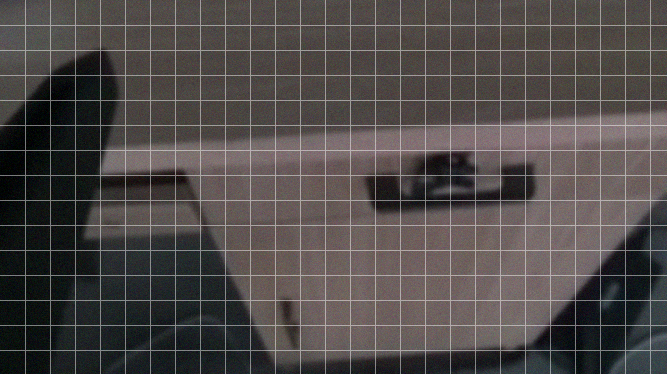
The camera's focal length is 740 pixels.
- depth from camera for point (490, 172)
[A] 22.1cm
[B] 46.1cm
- B
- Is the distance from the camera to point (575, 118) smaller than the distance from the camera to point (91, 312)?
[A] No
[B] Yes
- B
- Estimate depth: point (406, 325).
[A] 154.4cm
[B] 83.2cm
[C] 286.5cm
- B
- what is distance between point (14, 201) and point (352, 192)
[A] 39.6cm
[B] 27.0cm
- A
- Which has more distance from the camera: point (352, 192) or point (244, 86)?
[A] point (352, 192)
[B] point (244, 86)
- A
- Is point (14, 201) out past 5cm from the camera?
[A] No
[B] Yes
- B
